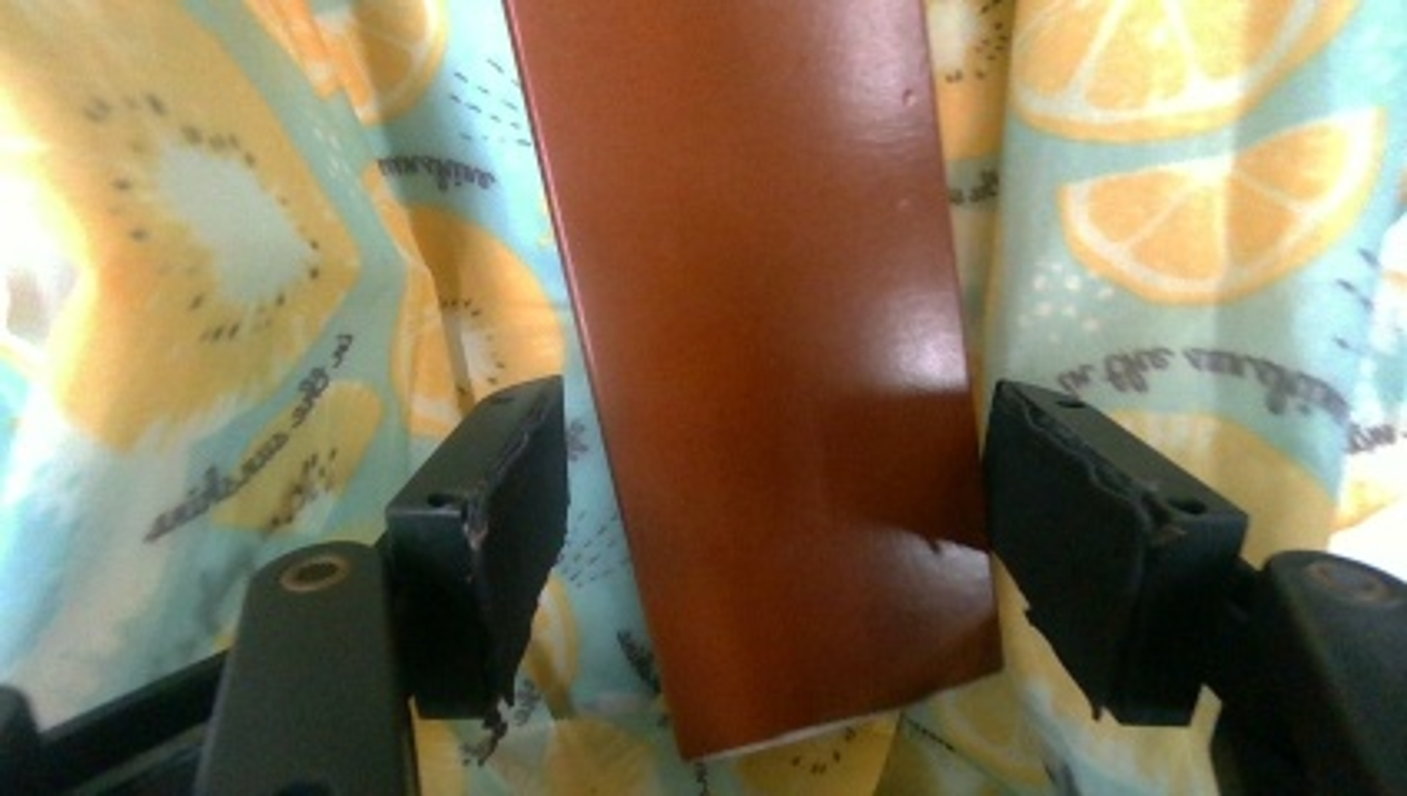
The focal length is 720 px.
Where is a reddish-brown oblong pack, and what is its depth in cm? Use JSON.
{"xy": [754, 283], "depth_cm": 7.7}
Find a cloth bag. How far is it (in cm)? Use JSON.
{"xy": [200, 250], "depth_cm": 6.1}
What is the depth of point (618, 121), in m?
0.07
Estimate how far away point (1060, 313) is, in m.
0.10
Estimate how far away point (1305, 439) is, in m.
0.08
